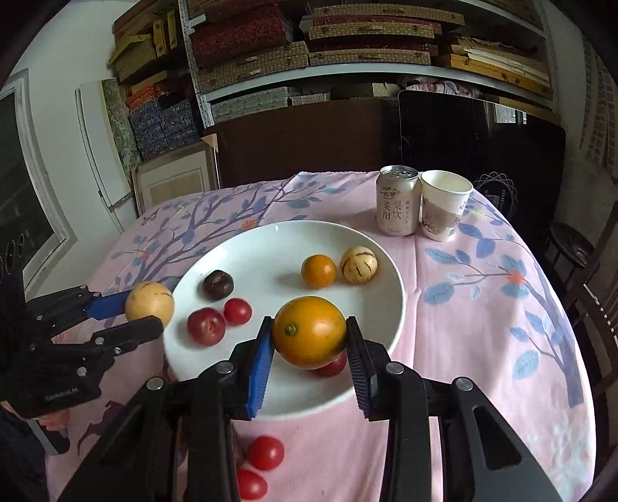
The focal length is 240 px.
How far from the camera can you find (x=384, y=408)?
0.220 ft

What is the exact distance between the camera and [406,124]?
31.15 inches

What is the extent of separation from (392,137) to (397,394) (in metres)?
1.076

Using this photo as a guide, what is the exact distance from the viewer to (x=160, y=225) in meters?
0.484

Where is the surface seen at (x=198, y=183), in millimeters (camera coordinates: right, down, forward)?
(-584, -417, 1090)

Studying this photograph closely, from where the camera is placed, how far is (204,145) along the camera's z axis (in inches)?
39.46

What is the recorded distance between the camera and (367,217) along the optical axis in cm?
37.5

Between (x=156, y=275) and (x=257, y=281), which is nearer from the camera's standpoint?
(x=257, y=281)

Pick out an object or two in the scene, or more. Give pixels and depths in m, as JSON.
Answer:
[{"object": "round orange citrus fruit", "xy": [309, 331], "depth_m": 0.100}]

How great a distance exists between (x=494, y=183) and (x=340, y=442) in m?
1.180

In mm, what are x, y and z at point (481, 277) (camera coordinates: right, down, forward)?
(206, 17, 234)

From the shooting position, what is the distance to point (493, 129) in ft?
2.217

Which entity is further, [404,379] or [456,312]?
[456,312]

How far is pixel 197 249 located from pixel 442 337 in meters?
0.388

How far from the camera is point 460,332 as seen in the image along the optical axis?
0.196m

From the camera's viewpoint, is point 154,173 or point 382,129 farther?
point 154,173

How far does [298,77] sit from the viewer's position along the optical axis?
81.1cm

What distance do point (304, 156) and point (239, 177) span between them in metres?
0.350
